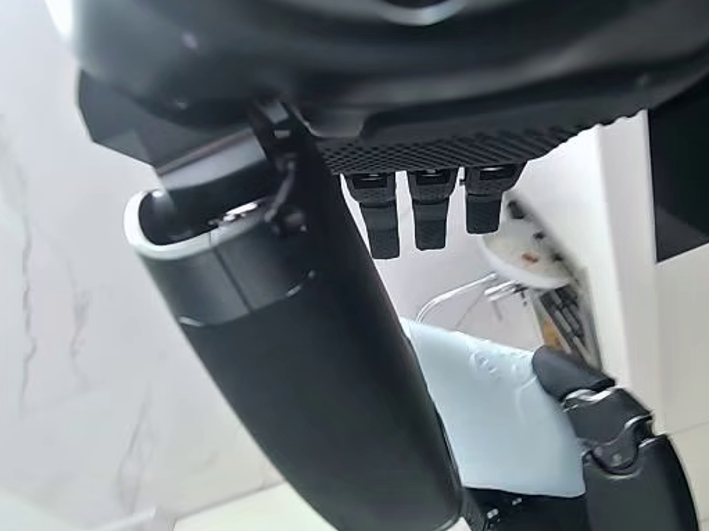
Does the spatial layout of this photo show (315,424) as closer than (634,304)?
Yes

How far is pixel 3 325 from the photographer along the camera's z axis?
3.140 ft

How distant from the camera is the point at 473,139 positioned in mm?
81

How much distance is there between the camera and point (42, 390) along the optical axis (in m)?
1.07

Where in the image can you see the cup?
(501, 408)

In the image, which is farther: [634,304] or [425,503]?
[634,304]

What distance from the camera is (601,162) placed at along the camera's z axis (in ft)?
1.00

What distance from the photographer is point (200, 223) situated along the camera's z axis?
0.06m

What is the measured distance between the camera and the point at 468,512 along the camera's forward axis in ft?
0.70

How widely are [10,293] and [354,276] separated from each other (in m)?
1.11

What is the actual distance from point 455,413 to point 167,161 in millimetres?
179

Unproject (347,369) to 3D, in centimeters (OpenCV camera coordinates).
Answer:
(-0.1, 1.7, 6.9)

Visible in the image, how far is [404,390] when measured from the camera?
0.07 meters

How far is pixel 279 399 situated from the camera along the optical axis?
0.07m

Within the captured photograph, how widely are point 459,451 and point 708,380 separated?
1.666ft

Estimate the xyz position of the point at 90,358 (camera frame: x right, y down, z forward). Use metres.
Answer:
(-0.629, 0.223, 1.032)

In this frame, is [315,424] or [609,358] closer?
[315,424]

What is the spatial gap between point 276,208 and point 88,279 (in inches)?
39.99
